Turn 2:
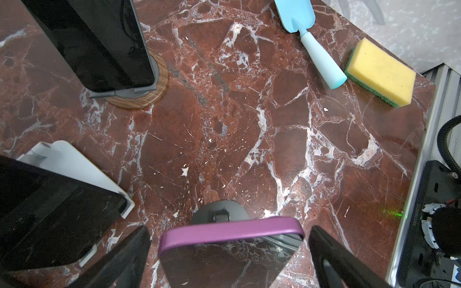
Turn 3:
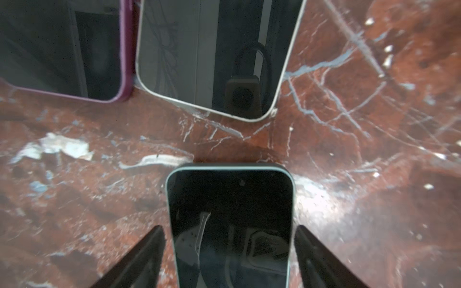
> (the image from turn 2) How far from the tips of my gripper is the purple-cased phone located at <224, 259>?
0.6in
